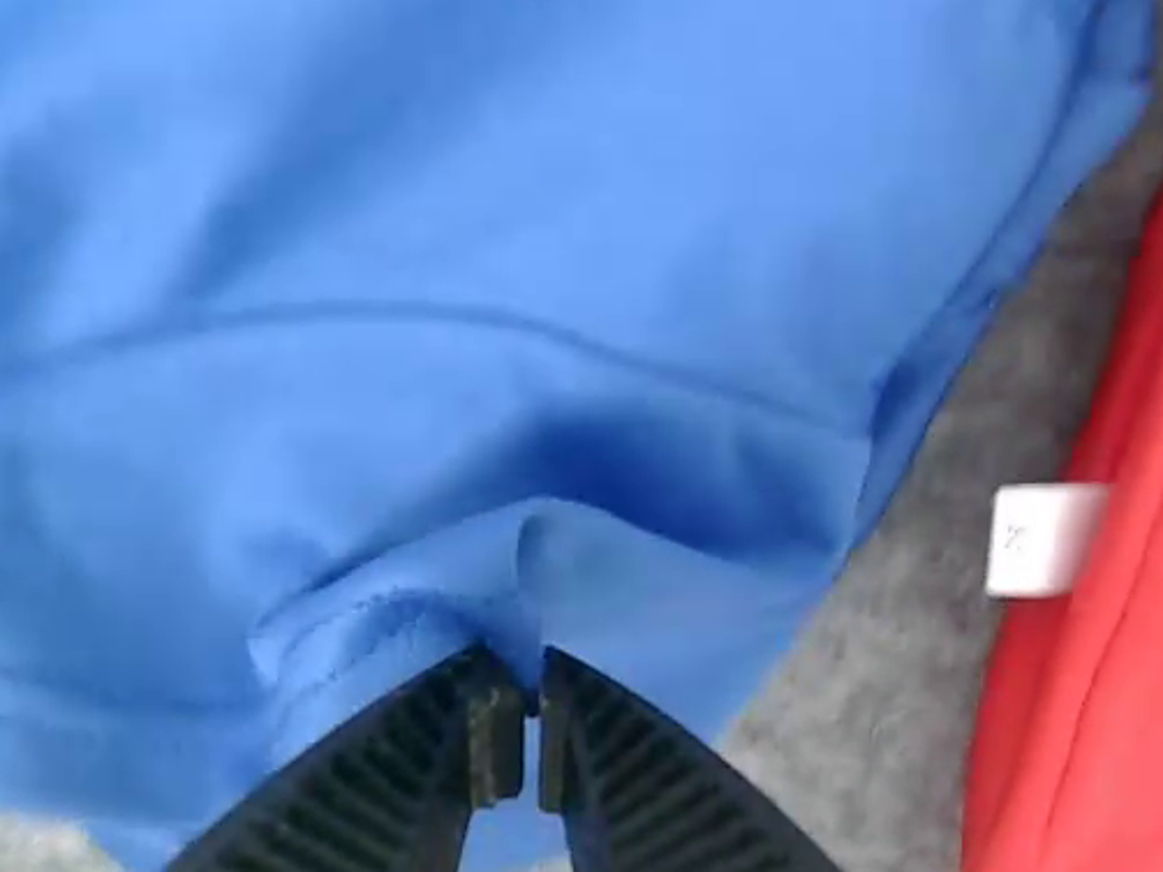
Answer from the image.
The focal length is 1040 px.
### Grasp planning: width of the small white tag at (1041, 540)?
1.4 centimeters

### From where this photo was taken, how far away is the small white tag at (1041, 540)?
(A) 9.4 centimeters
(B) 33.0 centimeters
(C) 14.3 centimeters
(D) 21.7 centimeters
C

